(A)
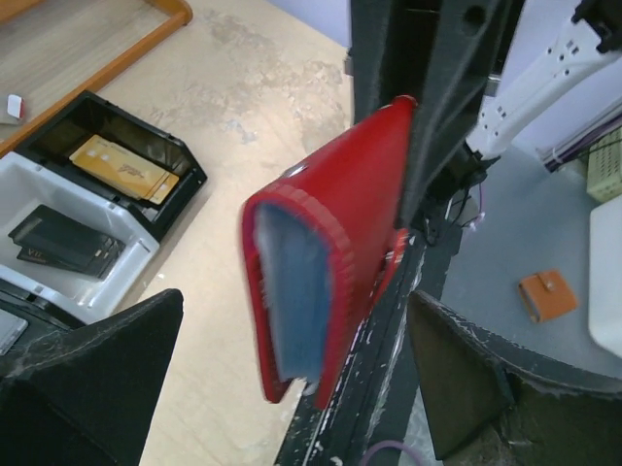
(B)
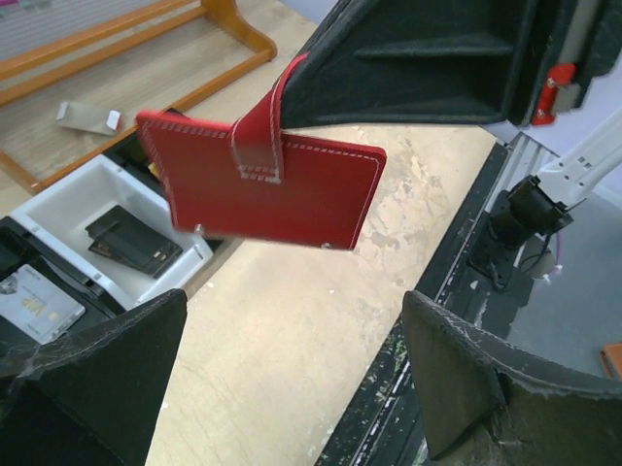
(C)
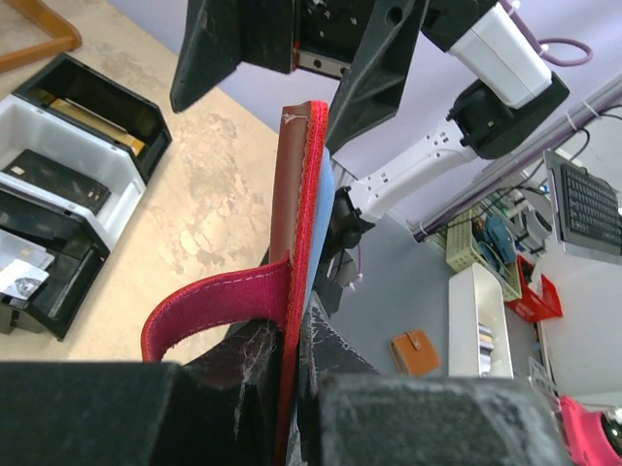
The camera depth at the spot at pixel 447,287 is 94 centimeters.
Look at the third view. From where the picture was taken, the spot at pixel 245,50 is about 26 centimeters away.
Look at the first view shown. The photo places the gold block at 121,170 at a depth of 51 centimeters.
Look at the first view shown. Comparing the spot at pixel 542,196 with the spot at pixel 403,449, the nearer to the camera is the spot at pixel 403,449.
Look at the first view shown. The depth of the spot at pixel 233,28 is 73 centimeters.
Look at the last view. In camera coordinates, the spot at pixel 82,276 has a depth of 42 centimeters.
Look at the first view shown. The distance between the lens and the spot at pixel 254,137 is 63 centimeters.
